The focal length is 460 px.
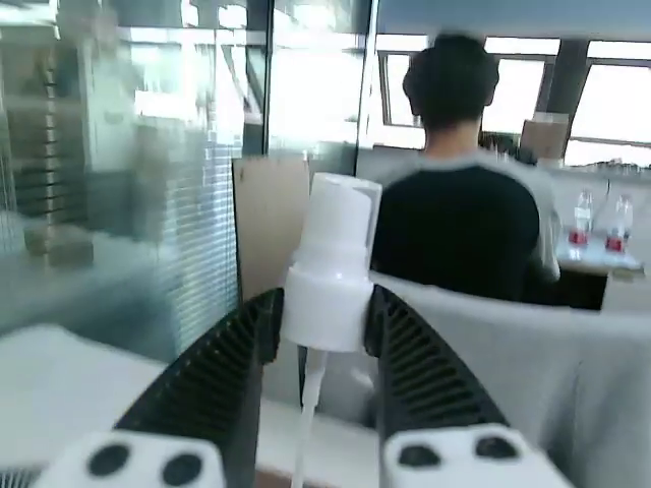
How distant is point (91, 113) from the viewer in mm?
952

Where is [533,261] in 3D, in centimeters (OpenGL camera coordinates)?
(46.9, -4.1, -108.6)

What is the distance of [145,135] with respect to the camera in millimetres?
1101

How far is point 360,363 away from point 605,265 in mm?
1550

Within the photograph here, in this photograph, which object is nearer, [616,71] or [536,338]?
[536,338]

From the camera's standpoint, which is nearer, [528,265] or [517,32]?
[528,265]

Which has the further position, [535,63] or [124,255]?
[535,63]

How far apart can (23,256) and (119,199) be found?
0.247 metres

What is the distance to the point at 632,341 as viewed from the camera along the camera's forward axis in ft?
1.691

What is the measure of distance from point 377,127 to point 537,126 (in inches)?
33.60

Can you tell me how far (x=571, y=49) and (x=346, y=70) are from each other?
4.286ft

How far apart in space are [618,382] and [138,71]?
108.2cm

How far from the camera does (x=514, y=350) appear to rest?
1.762 ft

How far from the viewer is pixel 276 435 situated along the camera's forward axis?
2.020 ft

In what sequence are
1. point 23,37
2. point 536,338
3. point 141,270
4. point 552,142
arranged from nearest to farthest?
1. point 536,338
2. point 23,37
3. point 141,270
4. point 552,142

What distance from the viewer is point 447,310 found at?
0.554m

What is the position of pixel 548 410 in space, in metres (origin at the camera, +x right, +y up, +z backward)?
(0.252, -0.196, -0.544)

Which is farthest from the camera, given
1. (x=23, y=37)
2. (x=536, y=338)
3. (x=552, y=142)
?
(x=552, y=142)

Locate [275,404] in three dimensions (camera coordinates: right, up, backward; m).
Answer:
(-0.089, -0.238, -0.683)

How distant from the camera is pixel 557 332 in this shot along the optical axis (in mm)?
527

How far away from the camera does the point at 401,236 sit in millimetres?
1047

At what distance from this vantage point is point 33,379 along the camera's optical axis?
2.241ft

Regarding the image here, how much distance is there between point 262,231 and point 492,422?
152.8 cm
